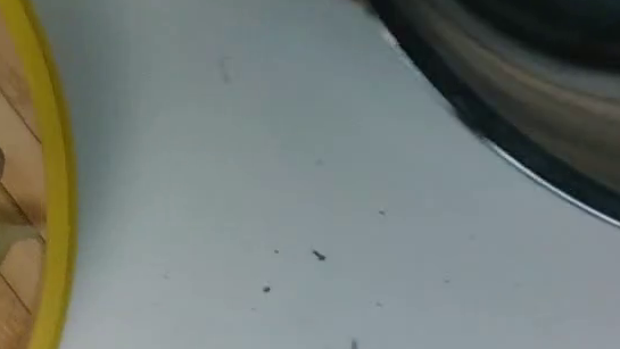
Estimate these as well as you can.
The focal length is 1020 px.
| viewer distance to the spot at pixel (x=187, y=154) | 0.29 meters |
| range the spot at pixel (x=307, y=215) to the spot at pixel (x=187, y=154) | 0.04 meters |
| the spot at pixel (x=555, y=233) distance to camera | 0.33 meters |
